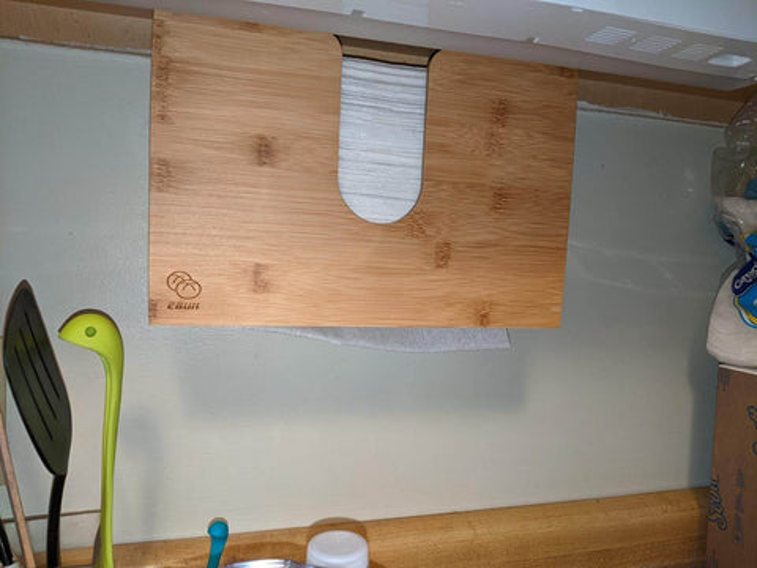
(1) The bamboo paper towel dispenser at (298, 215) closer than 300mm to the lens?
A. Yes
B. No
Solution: B.
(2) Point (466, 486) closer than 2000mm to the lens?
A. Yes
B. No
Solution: A.
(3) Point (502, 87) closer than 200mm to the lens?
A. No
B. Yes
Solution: A.
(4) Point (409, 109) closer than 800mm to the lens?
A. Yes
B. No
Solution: A.
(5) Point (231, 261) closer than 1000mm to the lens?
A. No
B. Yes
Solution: B.
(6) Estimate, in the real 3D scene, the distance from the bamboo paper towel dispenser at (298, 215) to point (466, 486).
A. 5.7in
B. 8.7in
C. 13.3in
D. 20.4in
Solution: C.
